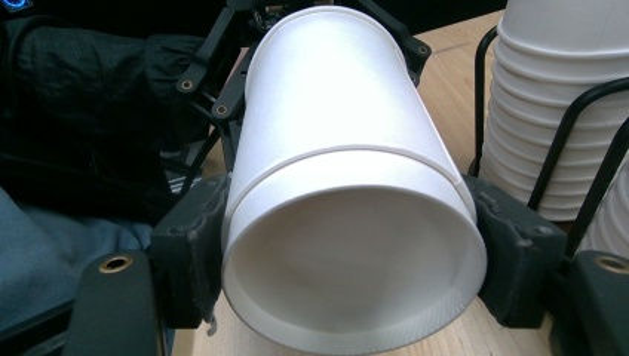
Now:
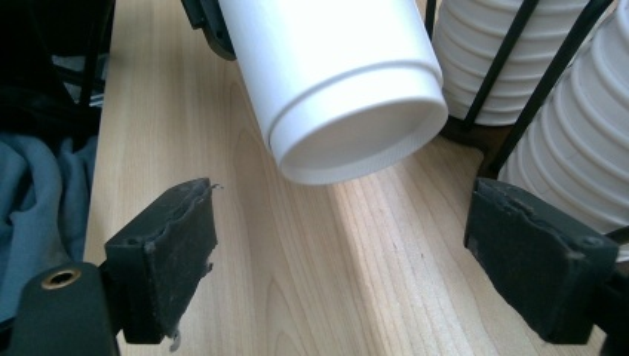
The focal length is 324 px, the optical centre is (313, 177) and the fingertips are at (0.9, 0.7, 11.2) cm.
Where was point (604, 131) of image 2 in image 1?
out of view
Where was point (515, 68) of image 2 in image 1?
[566, 172]
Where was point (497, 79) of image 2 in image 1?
[550, 180]
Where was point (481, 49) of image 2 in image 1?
[530, 156]
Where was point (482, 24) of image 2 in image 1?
[528, 136]
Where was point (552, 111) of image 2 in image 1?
[607, 217]
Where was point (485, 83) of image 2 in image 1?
[539, 184]
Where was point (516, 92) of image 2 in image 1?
[572, 192]
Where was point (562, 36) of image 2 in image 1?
[606, 146]
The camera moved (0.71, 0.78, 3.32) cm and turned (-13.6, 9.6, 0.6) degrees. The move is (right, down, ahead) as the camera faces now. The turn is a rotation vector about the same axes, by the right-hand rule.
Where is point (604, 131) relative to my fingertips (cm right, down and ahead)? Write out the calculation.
In image 1: out of view, so can't triangulate
Estimated depth ≈ 12.3 cm
Right of the camera ≈ 11.2 cm
Down from the camera ≈ -1.8 cm
Offset = (right, down, depth) - fingertips = (11.2, -1.8, 12.3) - (0.9, 0.7, 11.2) = (10.3, -2.5, 1.1) cm
Is that point where the fingertips would close? no
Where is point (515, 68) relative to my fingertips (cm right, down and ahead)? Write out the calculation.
In image 1: (566, 172)
Lens distortion: small
With the camera's turn undone = (566, 172) rotated by (13.6, -9.6, -0.6) degrees = (494, 96)
Parallax in y = 96 - 68 = 28 px
Pixels from centre = 96 - 177 = -81 px
Depth = (focal length × move down - pixels from centre × move ahead) / parallax = (324 × 0.78 - (-81) × 3.32) / 28 = (252.72 - (-268.92)) / 28 = 521.64 / 28 = 18.6 cm
Right of the camera = (x - centre x) × depth / focal length = (515 - 313) × 18.6 / 324 = 11.6 cm
Down from the camera = (y - centre y) × depth / focal length = (68 - 177) × 18.6 / 324 = -6.3 cm
Offset = (right, down, depth) - fingertips = (11.6, -6.3, 18.6) - (0.9, 0.7, 11.2) = (10.7, -7.0, 7.4) cm
Is that point where the fingertips would close? no
